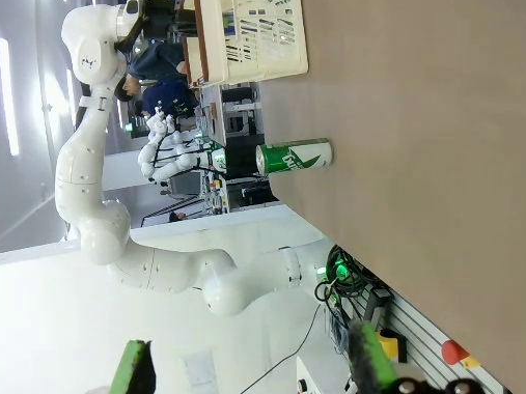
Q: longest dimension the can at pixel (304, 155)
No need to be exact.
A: 14 cm
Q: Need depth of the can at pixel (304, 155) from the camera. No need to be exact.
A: 64 cm
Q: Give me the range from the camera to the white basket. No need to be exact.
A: 65 cm
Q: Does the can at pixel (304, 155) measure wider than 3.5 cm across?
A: Yes
